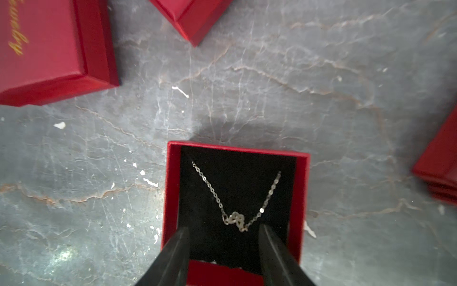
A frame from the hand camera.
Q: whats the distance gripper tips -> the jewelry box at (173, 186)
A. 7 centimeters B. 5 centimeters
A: B
